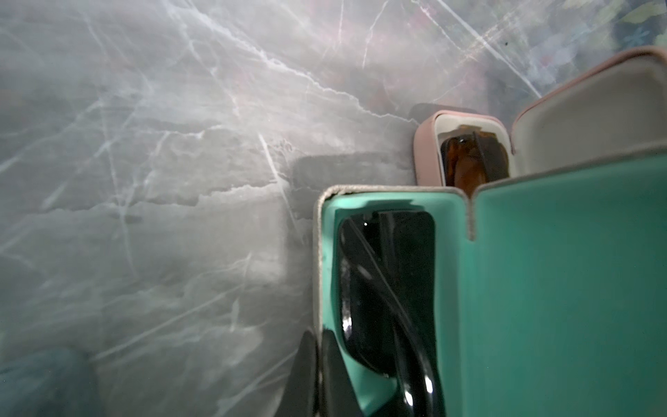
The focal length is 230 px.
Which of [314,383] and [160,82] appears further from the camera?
[160,82]

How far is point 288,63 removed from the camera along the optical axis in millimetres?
113

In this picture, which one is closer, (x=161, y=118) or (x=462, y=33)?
(x=161, y=118)

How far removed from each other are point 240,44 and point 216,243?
0.084 meters

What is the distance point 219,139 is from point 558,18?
1.059ft

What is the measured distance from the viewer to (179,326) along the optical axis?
86 mm

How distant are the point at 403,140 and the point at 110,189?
13.5 centimetres

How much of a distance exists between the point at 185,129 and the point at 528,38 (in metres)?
0.271

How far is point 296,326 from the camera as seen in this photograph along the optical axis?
0.330 feet

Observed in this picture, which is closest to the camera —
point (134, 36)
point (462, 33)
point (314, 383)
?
point (314, 383)

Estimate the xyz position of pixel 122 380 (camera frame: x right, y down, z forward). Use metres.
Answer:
(-0.069, 0.054, 0.078)

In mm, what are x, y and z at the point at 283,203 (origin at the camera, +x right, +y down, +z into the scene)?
(-19, -2, 105)

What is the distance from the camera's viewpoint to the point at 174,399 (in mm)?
82

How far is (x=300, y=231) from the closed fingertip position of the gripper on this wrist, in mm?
43

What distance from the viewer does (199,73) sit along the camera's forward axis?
0.321ft

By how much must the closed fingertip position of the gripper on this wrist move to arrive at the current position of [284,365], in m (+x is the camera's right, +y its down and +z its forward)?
(-0.017, 0.011, 0.002)

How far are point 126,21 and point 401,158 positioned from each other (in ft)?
0.439

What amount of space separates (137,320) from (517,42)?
0.969ft

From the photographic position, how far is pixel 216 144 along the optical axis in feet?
0.319

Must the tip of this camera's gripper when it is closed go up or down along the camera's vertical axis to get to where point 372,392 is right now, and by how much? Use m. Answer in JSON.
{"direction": "down", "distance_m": 0.022}

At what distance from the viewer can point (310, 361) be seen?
0.076 meters

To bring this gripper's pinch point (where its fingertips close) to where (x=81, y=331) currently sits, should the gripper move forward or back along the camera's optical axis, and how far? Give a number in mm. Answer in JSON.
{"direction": "back", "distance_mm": 20}

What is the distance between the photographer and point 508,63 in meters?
0.181

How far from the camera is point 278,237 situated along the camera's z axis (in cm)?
10.2

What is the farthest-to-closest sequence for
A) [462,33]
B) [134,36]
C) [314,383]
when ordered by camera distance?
[462,33] > [134,36] > [314,383]

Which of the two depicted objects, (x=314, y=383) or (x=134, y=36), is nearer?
(x=314, y=383)

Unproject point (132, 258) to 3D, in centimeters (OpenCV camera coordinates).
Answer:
(-6.9, 1.7, 8.3)
